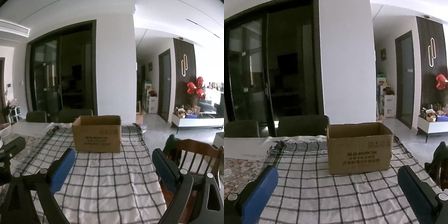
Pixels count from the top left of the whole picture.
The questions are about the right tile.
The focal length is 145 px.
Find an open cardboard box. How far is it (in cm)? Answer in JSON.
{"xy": [359, 151], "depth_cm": 48.8}
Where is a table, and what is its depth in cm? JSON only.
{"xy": [233, 143], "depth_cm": 81.3}
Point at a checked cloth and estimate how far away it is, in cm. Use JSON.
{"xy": [329, 207], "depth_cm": 37.0}
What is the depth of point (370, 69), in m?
1.489
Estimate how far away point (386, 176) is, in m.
0.489
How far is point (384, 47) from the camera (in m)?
3.802
